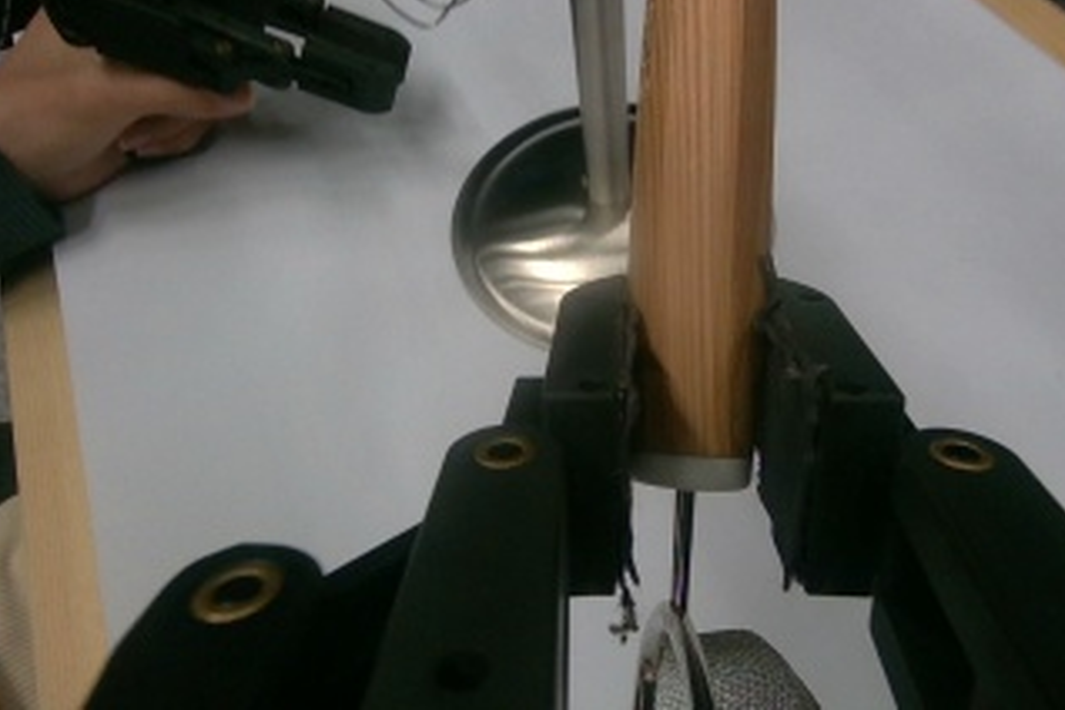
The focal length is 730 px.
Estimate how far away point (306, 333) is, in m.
0.312
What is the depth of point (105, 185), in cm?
35.9
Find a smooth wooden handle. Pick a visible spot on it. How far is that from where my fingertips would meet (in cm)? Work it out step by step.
Where the fingertips would meet: at (675, 349), depth ≈ 11.2 cm
Smooth wooden handle: at (701, 216), depth ≈ 9.5 cm
Forward = object depth - fingertip depth = 9.5 - 11.2 = -1.7 cm
Right of the fingertips ≈ 0.2 cm
Down from the fingertips ≈ -1.8 cm
Total distance = √(forward² + right² + down²) = √((-1.7)² + 0.2² + (-1.8)²) = 2.5 cm
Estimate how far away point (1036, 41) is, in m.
0.419
